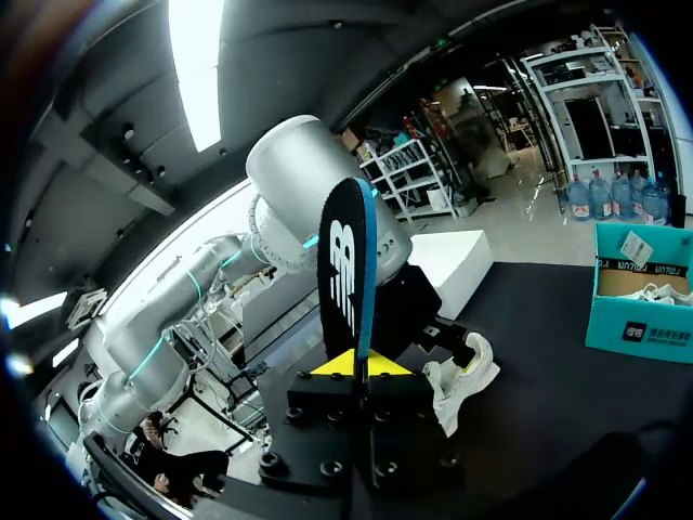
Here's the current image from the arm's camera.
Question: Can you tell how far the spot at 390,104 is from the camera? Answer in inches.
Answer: Approx. 121.7 inches.

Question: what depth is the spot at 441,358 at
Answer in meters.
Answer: Approx. 0.555 meters.

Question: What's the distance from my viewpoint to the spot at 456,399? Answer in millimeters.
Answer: Approx. 355 millimeters.

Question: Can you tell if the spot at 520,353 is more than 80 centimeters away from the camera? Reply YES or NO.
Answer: NO.

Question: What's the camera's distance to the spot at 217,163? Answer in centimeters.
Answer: Approx. 374.5 centimeters.

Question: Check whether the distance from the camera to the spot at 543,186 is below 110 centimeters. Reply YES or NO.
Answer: NO.

